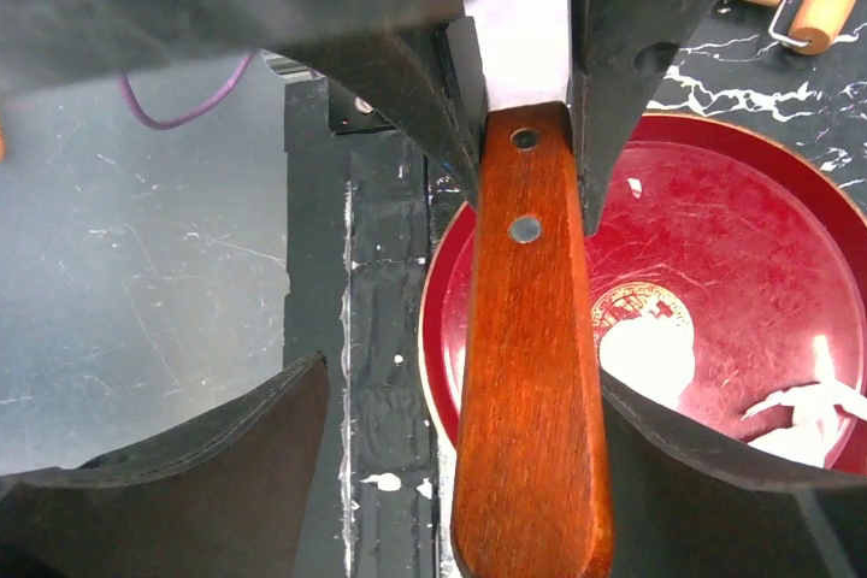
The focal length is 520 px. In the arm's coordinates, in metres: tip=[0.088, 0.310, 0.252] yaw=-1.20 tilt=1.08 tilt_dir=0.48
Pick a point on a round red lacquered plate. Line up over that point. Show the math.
Round red lacquered plate: at (735, 247)
Spot straight below the gripper: (502, 381)
Offset right in the image ≈ 0.163 m
Offset up in the image ≈ 0.087 m
Image right, in the arm's axes = (cos(yaw), sin(yaw)) = (cos(-1.20), sin(-1.20)) = (0.362, -0.932)
Image up, in the arm's axes = (-sin(yaw), cos(yaw)) = (0.932, 0.362)
Move = offset right × image right + offset up × image up = 0.163 × (0.362, -0.932) + 0.087 × (0.932, 0.362) = (0.140, -0.120) m
New position = tip + move = (0.088, 0.310) + (0.140, -0.120) = (0.228, 0.190) m
Length of the move = √(0.140² + (-0.120)²) = 0.184 m
Lined up to begin with (within 0.02 m)? 0.184 ≥ 0.02, so no
